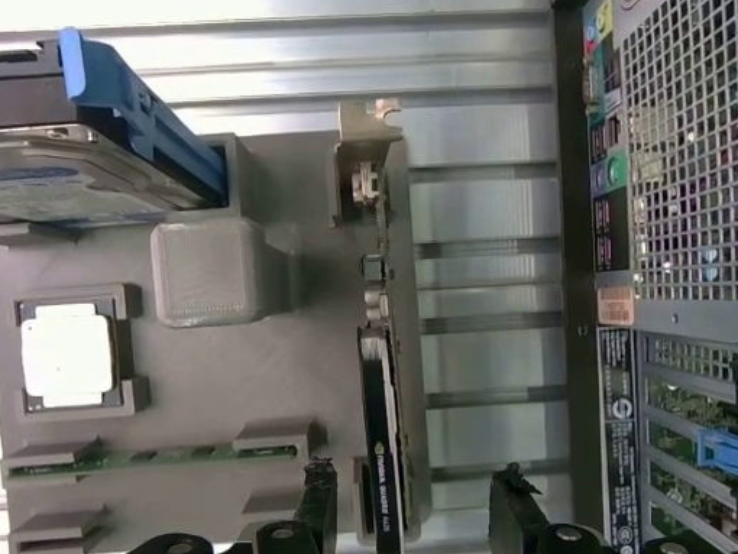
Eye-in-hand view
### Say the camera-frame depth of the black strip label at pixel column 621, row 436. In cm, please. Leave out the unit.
28.0

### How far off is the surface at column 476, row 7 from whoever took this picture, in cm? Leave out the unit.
30.4

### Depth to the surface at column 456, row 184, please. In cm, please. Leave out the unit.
30.2

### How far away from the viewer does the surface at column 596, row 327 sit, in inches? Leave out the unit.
11.1

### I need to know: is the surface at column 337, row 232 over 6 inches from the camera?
Yes.

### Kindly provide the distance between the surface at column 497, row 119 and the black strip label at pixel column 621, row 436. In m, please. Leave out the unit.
0.176

